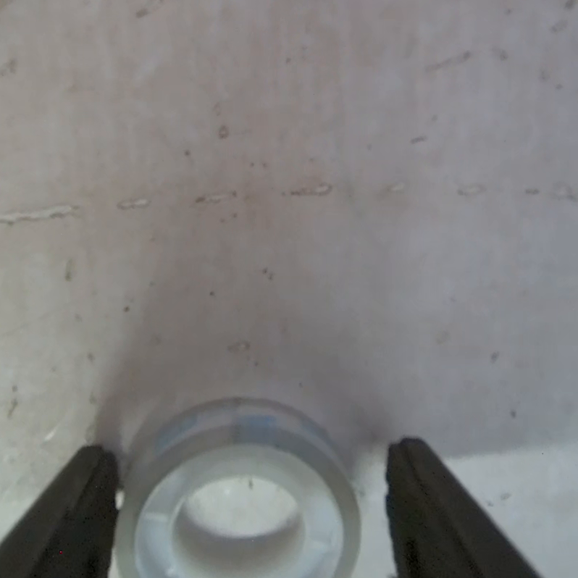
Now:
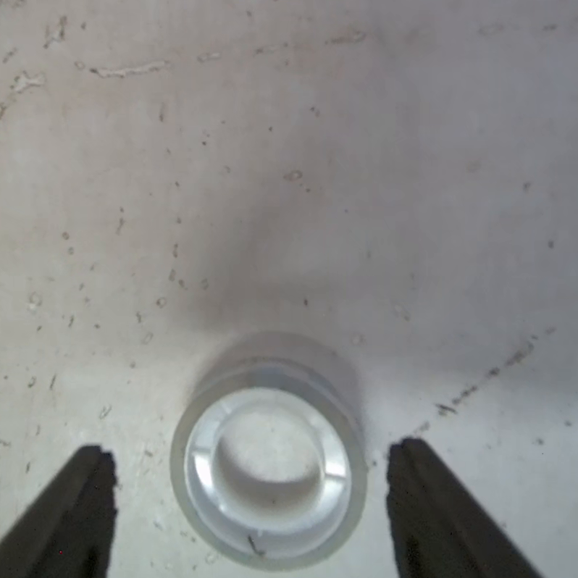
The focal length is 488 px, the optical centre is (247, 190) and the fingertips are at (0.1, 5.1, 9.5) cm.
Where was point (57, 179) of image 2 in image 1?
out of view
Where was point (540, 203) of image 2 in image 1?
[506, 373]
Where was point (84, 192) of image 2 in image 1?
out of view
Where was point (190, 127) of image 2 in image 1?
[107, 289]
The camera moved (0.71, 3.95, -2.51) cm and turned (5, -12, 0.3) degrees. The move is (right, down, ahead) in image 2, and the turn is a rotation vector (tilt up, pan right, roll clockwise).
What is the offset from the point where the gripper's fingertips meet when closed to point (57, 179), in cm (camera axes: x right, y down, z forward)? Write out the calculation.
Match in image 1: out of view, so can't triangulate
Depth ≈ 12.4 cm
Right of the camera = (x − centre x) × depth / focal length = (57 − 247) × 12.4 / 488 = -4.8 cm
Down from the camera = (y − centre y) × depth / focal length = (179 − 190) × 12.4 / 488 = -0.3 cm
From the fingertips = (right, down, depth) − fingertips = (-4.8, -0.3, 12.4) − (0.1, 5.1, 9.5) = (-4.9, -5.4, 2.9) cm
Between the fingers? no
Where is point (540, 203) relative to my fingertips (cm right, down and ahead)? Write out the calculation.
Match in image 1: (506, 373)
Lens distortion: small
Without the rotation = (506, 373) rotated by (-5, 12, -0.3) degrees = (673, 455)
Shift in y = 455 − 203 = 252 px
Pixels from centre = 455 − 190 = 265 px
Depth = (focal length × move down − pixels from centre × move ahead) / shift = (488 × 3.95 − 265 × (-2.51)) / 252 = (1927.6 − (-665.15)) / 252 = 2592.75 / 252 = 10.3 cm
Right of the camera = (x − centre x) × depth / focal length = (540 − 247) × 10.3 / 488 = 6.2 cm
Down from the camera = (y − centre y) × depth / focal length = (203 − 190) × 10.3 / 488 = 0.3 cm
From the fingertips = (right, down, depth) − fingertips = (6.2, 0.3, 10.3) − (0.1, 5.1, 9.5) = (6.1, -4.8, 0.8) cm
Between the fingers? no
